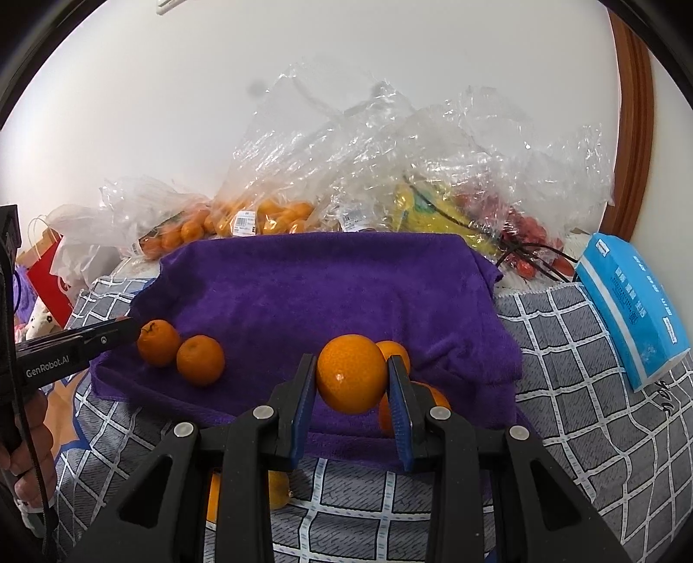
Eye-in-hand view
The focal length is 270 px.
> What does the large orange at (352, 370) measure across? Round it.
3 centimeters
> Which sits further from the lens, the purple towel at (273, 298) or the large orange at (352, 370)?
the purple towel
